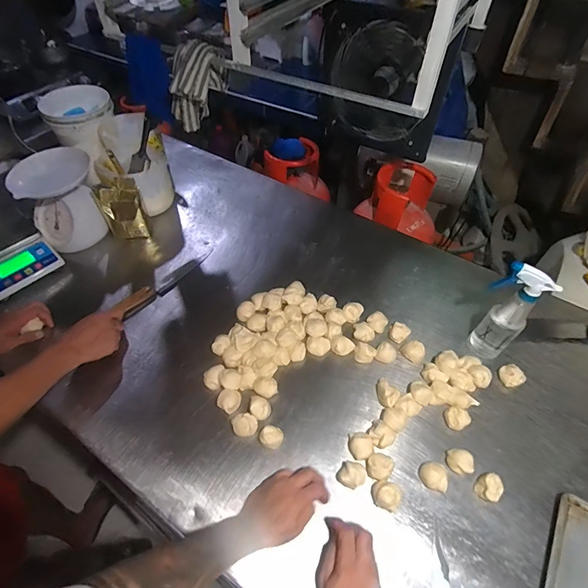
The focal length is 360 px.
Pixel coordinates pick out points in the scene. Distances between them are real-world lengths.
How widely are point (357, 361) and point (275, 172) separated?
782mm

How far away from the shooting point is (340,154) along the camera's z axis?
1.997 metres

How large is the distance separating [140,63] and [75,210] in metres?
0.400

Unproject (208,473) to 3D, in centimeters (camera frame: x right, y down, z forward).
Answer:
(-15.0, 31.5, 64.1)

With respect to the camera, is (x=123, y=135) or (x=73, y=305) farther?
(x=123, y=135)

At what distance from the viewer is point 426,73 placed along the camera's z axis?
0.567 meters

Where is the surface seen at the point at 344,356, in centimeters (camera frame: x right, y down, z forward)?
(10.8, 13.3, 78.1)

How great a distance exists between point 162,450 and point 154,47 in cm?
92.6

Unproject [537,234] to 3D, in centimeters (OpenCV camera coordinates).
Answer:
(123.2, -30.3, 184.8)

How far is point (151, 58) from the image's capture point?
91.1 cm

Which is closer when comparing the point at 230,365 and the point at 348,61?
the point at 230,365

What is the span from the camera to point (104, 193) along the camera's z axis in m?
0.892

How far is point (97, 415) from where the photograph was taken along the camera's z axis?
71.0cm

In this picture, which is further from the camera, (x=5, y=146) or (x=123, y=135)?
(x=123, y=135)

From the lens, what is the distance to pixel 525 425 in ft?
2.285

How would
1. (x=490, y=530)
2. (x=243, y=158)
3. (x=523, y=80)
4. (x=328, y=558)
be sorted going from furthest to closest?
(x=243, y=158) → (x=523, y=80) → (x=490, y=530) → (x=328, y=558)

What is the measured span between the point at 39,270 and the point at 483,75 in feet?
5.278

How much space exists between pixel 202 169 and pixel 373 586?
1134mm

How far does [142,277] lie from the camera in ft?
3.181

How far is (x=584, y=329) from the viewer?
0.807 m

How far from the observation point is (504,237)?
5.873ft

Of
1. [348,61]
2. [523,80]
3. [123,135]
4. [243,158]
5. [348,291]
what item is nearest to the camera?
[348,291]

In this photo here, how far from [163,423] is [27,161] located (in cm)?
74.8
